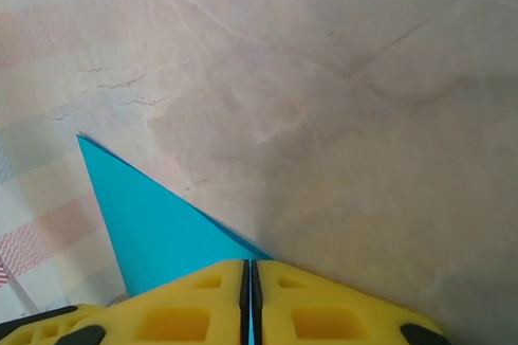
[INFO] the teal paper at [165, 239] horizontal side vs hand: left
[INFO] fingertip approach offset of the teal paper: 3 centimeters
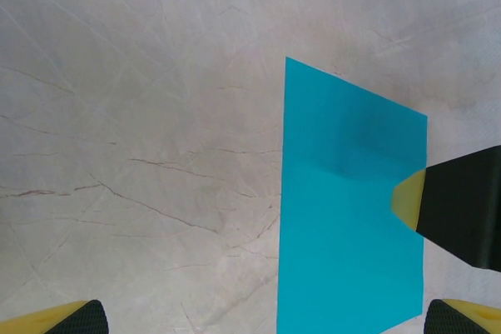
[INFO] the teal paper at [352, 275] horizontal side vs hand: right
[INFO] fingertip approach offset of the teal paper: 12 centimeters
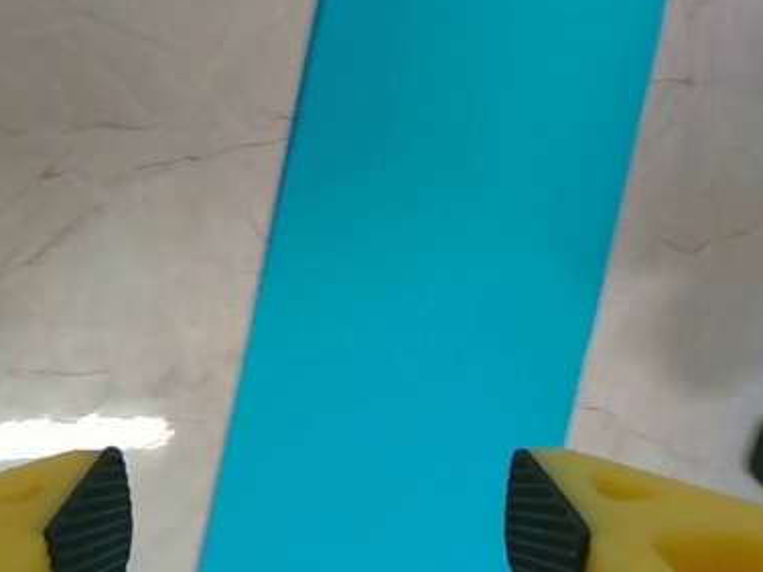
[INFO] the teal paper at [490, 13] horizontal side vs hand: right
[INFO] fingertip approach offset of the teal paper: 9 centimeters
